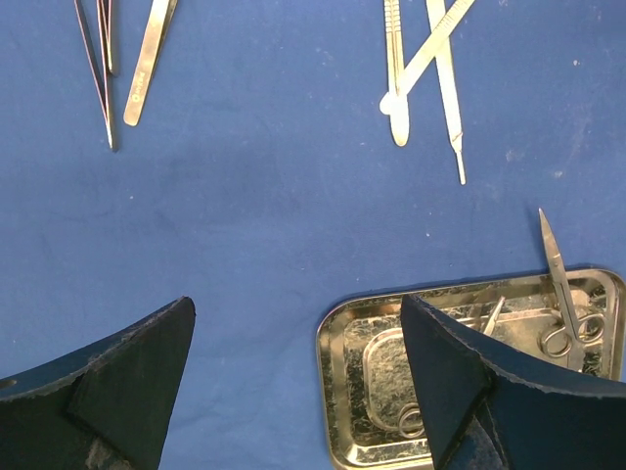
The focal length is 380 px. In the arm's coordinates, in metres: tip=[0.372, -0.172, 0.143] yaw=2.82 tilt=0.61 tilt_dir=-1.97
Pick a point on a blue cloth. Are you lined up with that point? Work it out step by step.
Blue cloth: pixel (261, 196)
Where the gripper would land if lowered vertically: (295, 233)
Error right in the picture ≈ -0.022 m
Error up in the picture ≈ 0.026 m
Picture right, in the arm's axes = (cos(yaw), sin(yaw)) = (cos(2.82), sin(2.82)) = (-0.949, 0.316)
Picture up, in the arm's axes = (-sin(yaw), cos(yaw)) = (-0.316, -0.949)
Move = error right × picture right + error up × picture up = -0.022 × (-0.949, 0.316) + 0.026 × (-0.316, -0.949) = (0.013, -0.032) m
Goal = tip + move = (0.372, -0.172) + (0.013, -0.032) = (0.385, -0.204) m
Length of the move = √(0.013² + (-0.032)²) = 0.035 m
Lined up (within 0.02 m)? 0.035 ≥ 0.02, so no
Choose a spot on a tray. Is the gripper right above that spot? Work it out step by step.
Tray: pixel (368, 394)
Where the gripper would land if lowered vertically: (295, 233)
Error right in the picture ≈ 0.058 m
Error up in the picture ≈ -0.133 m
Picture right, in the arm's axes = (cos(yaw), sin(yaw)) = (cos(2.82), sin(2.82)) = (-0.949, 0.316)
Picture up, in the arm's axes = (-sin(yaw), cos(yaw)) = (-0.316, -0.949)
Move = error right × picture right + error up × picture up = 0.058 × (-0.949, 0.316) + (-0.133) × (-0.316, -0.949) = (-0.013, 0.145) m
Goal = tip + move = (0.372, -0.172) + (-0.013, 0.145) = (0.359, -0.027) m
Length of the move = √((-0.013)² + 0.145²) = 0.146 m
Lined up (within 0.02 m)? 0.146 ≥ 0.02, so no
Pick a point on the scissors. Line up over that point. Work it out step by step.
Scissors: pixel (570, 325)
Where the gripper would land if lowered vertically: (295, 233)
Error right in the picture ≈ 0.222 m
Error up in the picture ≈ -0.078 m
Picture right, in the arm's axes = (cos(yaw), sin(yaw)) = (cos(2.82), sin(2.82)) = (-0.949, 0.316)
Picture up, in the arm's axes = (-sin(yaw), cos(yaw)) = (-0.316, -0.949)
Move = error right × picture right + error up × picture up = 0.222 × (-0.949, 0.316) + (-0.078) × (-0.316, -0.949) = (-0.186, 0.144) m
Goal = tip + move = (0.372, -0.172) + (-0.186, 0.144) = (0.186, -0.028) m
Length of the move = √((-0.186)² + 0.144²) = 0.235 m
Lined up before the move (within 0.02 m)? 0.235 ≥ 0.02, so no
